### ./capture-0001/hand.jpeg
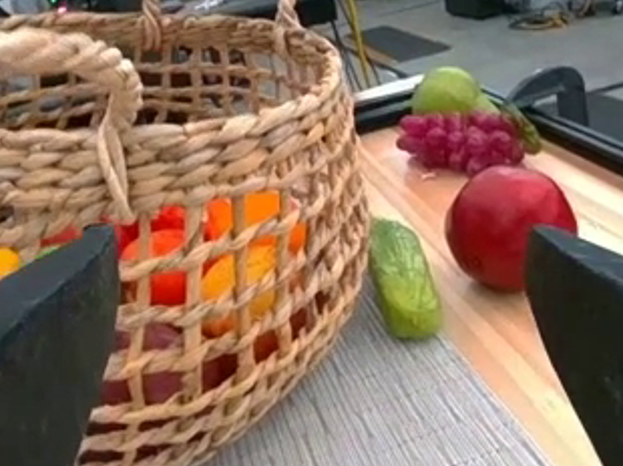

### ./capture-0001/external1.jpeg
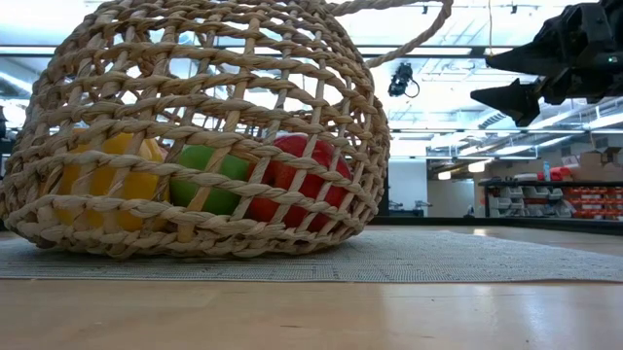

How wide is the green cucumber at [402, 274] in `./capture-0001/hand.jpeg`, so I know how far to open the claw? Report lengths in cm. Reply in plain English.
The span of the green cucumber at [402, 274] in `./capture-0001/hand.jpeg` from edge to edge is 3.7 cm.
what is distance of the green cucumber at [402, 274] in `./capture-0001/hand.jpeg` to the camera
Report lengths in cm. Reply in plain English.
The z-distance from the camera to the green cucumber at [402, 274] in `./capture-0001/hand.jpeg` is 40.8 cm.
